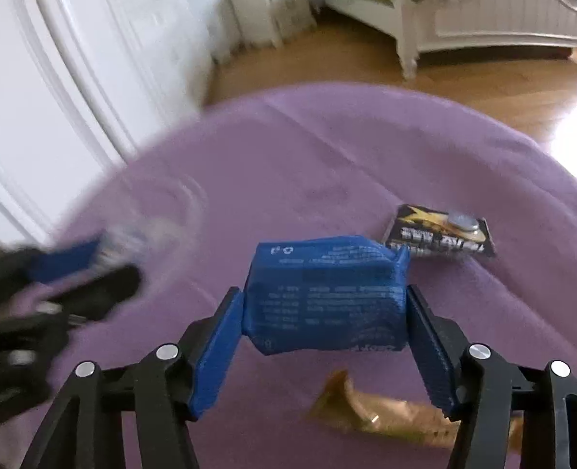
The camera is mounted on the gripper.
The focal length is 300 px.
(1) For the log: distance between the battery card seen at (x=440, y=234) and pixel (x=457, y=264)? (Unit: centimeters) Just the number.
Solution: 2.1
(2) Could you check which is nearer to the camera, pixel (x=512, y=12) or pixel (x=371, y=264)?
Solution: pixel (x=371, y=264)
(3) I want to know how far pixel (x=286, y=93) is from pixel (x=223, y=191). (Unit: centimeters) Just the number.
Solution: 14.5
